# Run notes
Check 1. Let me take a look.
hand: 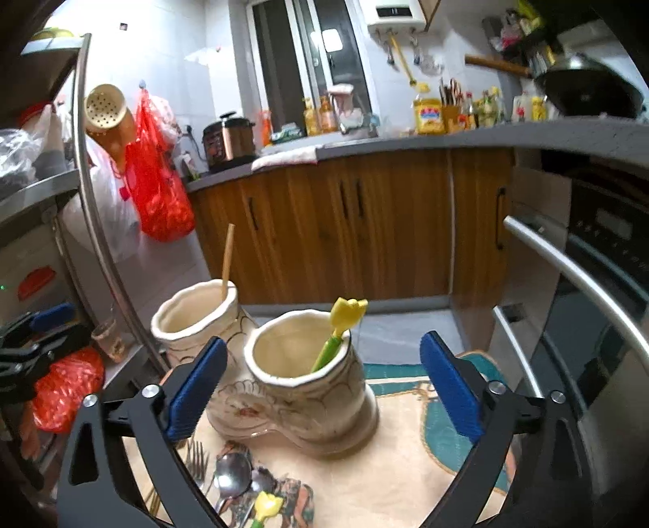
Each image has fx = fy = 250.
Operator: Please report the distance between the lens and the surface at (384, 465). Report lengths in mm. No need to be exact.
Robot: ~168 millimetres
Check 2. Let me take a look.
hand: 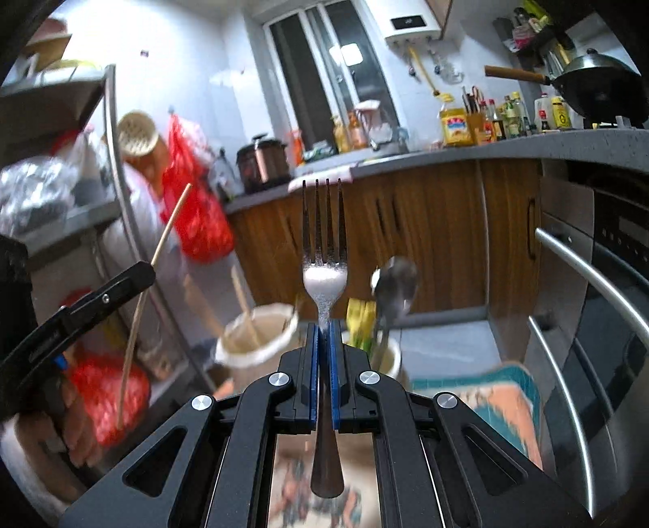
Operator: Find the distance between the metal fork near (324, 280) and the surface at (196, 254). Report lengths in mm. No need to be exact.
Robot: ~956 millimetres
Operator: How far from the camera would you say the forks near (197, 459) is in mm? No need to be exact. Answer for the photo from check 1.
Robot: ~186 millimetres
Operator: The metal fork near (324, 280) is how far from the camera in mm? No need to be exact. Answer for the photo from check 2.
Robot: ~136 millimetres
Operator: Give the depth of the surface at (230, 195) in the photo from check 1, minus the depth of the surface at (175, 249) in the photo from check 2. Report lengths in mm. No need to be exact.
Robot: 267 millimetres
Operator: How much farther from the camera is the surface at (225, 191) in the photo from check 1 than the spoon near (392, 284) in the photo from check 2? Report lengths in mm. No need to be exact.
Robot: 829 millimetres
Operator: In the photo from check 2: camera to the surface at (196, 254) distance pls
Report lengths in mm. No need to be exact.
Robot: ~930 millimetres
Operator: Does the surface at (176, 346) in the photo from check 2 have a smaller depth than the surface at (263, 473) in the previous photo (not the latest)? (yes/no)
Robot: no
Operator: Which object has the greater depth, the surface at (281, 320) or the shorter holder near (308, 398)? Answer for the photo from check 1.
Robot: the surface at (281, 320)
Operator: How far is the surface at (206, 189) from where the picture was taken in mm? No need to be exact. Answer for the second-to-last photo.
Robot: ~1041 millimetres
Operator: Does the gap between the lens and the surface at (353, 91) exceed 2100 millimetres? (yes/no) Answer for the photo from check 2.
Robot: no
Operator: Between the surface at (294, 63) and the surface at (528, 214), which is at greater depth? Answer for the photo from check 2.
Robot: the surface at (294, 63)
